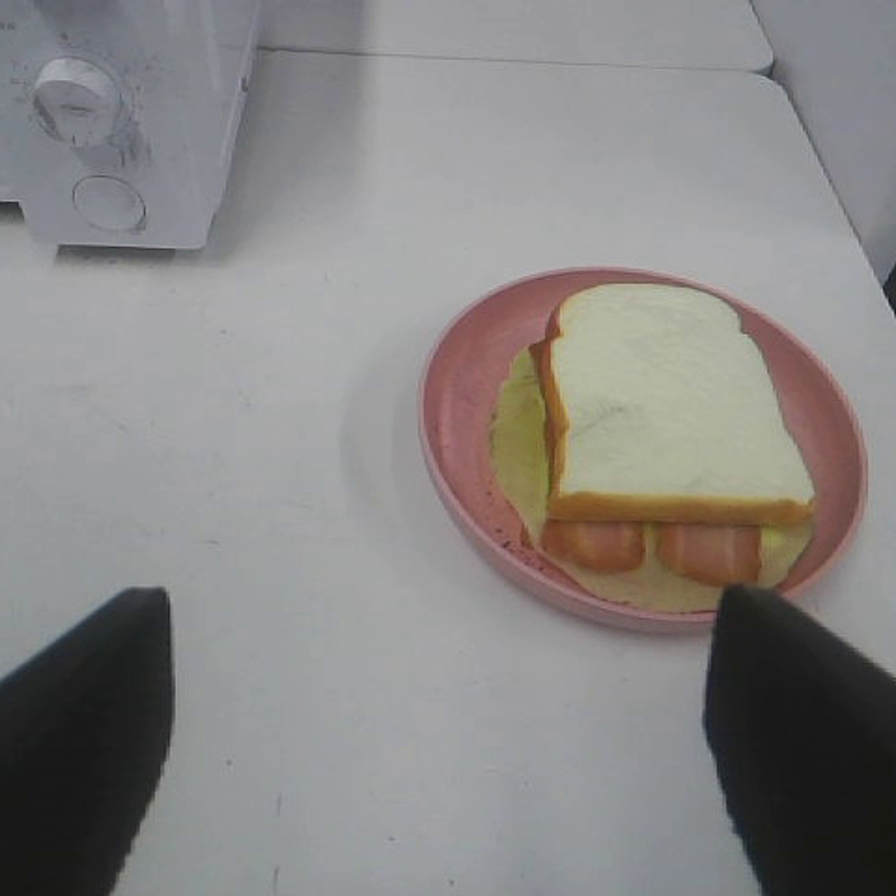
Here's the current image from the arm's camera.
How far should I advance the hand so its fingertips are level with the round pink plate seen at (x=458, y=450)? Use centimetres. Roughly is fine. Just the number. 30
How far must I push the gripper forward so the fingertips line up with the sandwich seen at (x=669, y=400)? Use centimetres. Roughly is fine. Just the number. 28
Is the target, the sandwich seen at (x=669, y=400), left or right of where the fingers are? right
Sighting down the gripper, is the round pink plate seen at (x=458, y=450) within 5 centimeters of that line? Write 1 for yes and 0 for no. 0
